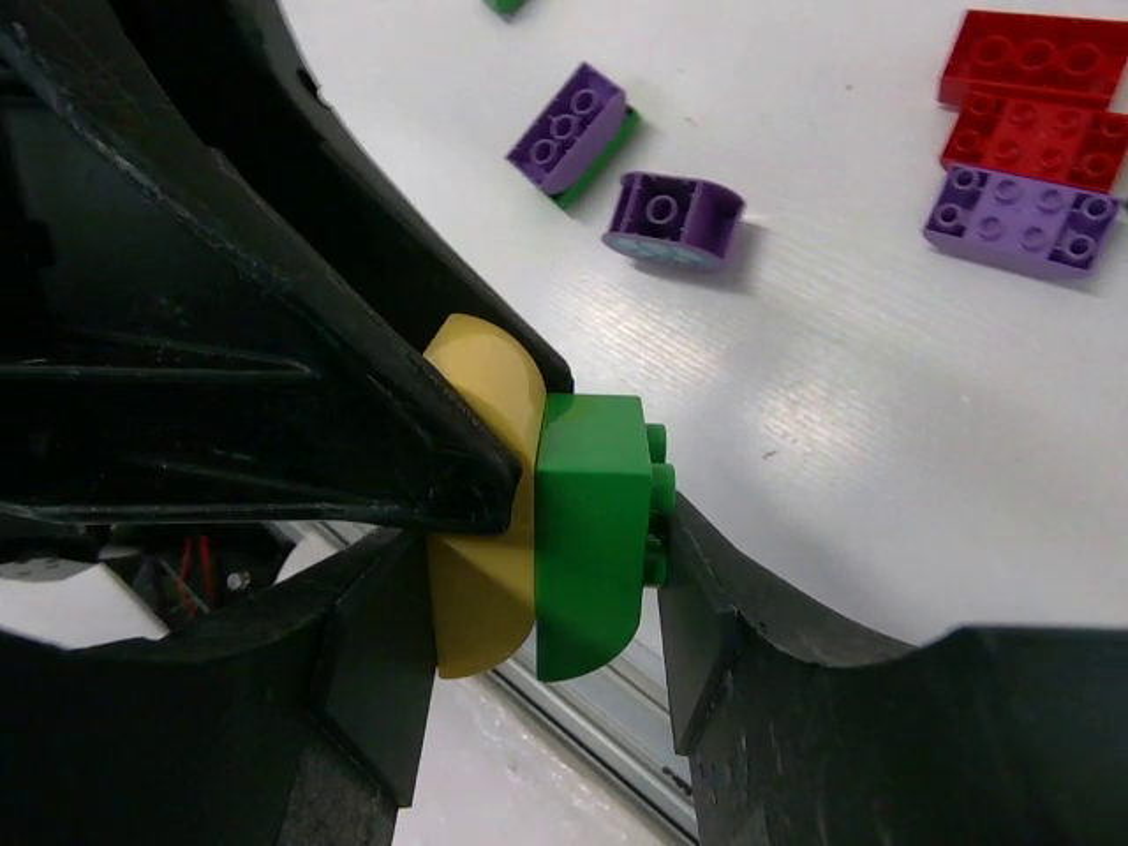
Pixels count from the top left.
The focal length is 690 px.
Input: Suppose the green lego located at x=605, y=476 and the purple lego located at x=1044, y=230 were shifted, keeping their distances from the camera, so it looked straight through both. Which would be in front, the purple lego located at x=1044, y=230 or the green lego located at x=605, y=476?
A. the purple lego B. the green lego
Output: B
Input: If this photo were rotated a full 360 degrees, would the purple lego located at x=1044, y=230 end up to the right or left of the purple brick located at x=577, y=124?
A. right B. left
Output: A
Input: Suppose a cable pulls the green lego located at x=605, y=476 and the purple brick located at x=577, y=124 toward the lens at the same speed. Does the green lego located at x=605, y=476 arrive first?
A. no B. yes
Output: B
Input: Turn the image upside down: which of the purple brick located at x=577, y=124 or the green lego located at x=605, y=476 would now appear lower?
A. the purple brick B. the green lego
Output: A
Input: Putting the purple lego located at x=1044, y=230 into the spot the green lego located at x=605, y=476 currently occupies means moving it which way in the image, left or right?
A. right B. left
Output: B
